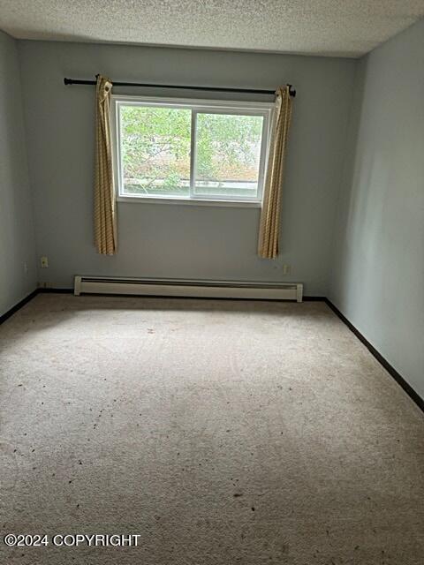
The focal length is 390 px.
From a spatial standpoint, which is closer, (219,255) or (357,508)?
(357,508)

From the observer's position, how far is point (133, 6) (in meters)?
2.60

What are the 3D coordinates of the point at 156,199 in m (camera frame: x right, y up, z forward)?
(-0.57, 0.86, 3.99)

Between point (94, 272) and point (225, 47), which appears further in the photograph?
point (94, 272)

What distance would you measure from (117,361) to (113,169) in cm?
204

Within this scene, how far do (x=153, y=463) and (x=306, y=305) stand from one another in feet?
8.86

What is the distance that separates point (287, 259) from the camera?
166 inches

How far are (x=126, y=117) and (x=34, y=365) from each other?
2509mm

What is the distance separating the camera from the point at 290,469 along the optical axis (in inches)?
74.0

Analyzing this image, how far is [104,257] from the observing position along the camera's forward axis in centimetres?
413

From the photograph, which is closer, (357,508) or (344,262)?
(357,508)

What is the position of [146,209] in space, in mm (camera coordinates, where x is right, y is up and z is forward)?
(-683, 757, 4016)

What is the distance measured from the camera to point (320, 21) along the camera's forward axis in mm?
2721

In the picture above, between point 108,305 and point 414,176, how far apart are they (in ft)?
9.51

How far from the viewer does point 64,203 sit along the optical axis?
3975 mm

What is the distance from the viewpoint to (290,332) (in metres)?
3.49

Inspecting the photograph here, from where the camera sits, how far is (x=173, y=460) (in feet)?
6.24

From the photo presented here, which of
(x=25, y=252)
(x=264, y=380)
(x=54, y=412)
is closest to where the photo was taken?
(x=54, y=412)

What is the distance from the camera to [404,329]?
8.86 feet

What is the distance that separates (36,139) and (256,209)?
90.5 inches

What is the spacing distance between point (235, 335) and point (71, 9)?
2.73 meters

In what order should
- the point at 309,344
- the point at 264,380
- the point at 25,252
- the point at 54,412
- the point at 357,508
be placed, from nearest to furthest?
the point at 357,508 < the point at 54,412 < the point at 264,380 < the point at 309,344 < the point at 25,252

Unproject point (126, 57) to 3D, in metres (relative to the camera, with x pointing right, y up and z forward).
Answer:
(-0.80, 2.10, 3.61)
